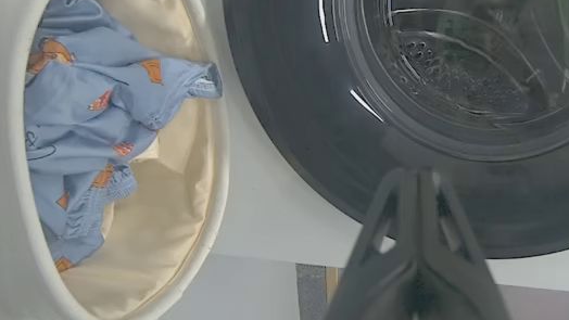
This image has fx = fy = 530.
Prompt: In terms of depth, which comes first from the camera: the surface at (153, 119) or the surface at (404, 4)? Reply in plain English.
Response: the surface at (153, 119)

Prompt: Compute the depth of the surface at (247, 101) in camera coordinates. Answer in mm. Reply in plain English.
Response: The camera is 575 mm from the surface at (247, 101).

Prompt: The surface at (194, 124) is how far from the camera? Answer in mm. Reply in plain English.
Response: I'd estimate 584 mm.

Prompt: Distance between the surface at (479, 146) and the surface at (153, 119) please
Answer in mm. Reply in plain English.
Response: About 293 mm apart.

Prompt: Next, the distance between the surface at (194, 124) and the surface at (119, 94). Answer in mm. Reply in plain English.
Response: I'd say 188 mm.

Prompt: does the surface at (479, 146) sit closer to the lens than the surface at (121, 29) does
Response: no

